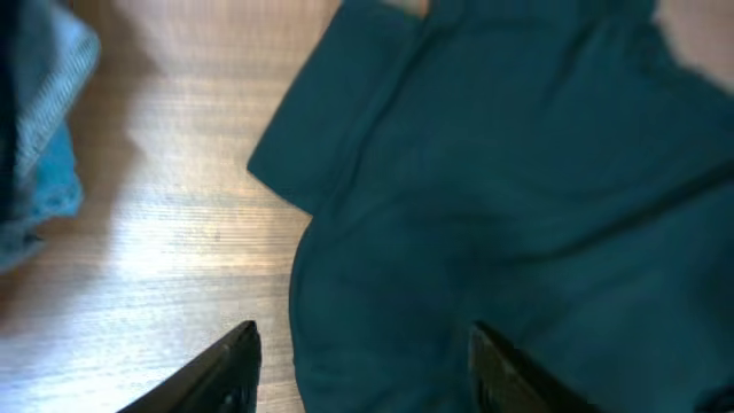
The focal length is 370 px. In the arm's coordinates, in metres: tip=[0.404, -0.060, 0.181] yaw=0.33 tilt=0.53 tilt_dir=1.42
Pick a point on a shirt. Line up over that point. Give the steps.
Shirt: pixel (517, 196)
Where the gripper would land: (298, 253)
Error right in the image ≈ 0.185 m
Error up in the image ≈ 0.047 m
Image right, in the arm's axes = (cos(yaw), sin(yaw)) = (cos(0.33), sin(0.33)) = (0.946, 0.324)
Image up, in the arm's axes = (-sin(yaw), cos(yaw)) = (-0.324, 0.946)
Move = error right × image right + error up × image up = 0.185 × (0.946, 0.324) + 0.047 × (-0.324, 0.946) = (0.160, 0.104) m
Target = tip + move = (0.404, -0.060) + (0.160, 0.104) = (0.564, 0.044) m
Distance to move = √(0.160² + 0.104²) = 0.191 m
Lined up before moving (within 0.02 m)? 0.191 ≥ 0.02, so no
